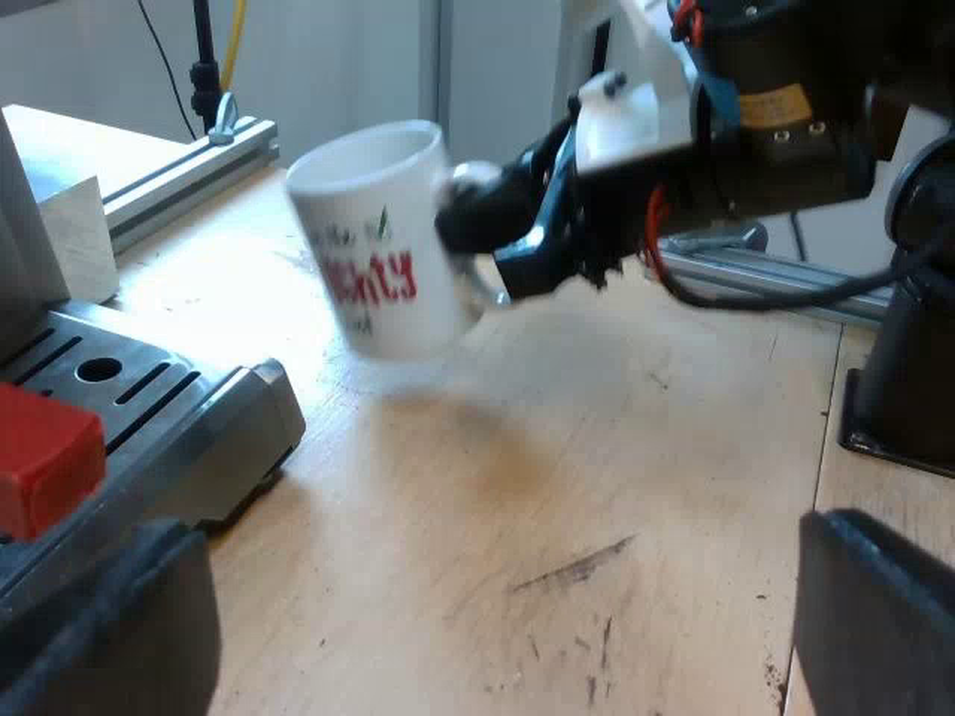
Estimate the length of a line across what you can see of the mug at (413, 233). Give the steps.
Actual span ~ 12.1 cm
Edge pixels: (373, 128), (454, 341)
Span in pixels = sqrt((454 - 373)**2 + (341 - 128)**2) = 228 px
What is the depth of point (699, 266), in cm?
60.7
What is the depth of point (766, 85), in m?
0.30
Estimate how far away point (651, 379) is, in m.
0.53
